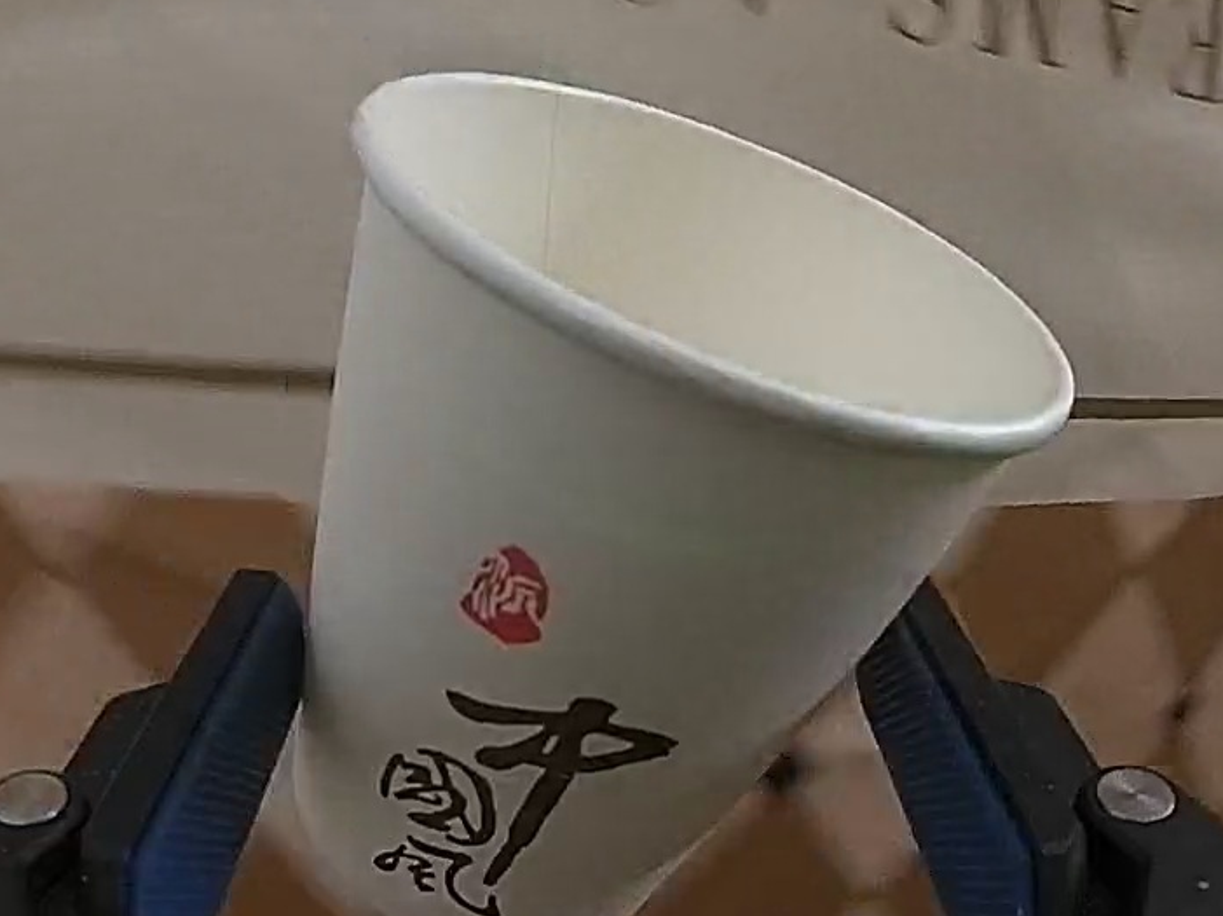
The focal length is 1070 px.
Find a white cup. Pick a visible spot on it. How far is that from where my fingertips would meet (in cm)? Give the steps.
Where the fingertips would meet: at (572, 581), depth ≈ 13.1 cm
White cup: at (669, 407), depth ≈ 7.0 cm
Forward = object depth - fingertip depth = 7.0 - 13.1 = -6.1 cm
Right of the fingertips ≈ 0.6 cm
Down from the fingertips ≈ -2.8 cm
Distance = √(forward² + right² + down²) = √((-6.1)² + 0.6² + (-2.8)²) = 6.7 cm
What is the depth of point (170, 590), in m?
0.191
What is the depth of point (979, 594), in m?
0.224
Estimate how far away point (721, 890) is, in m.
0.220
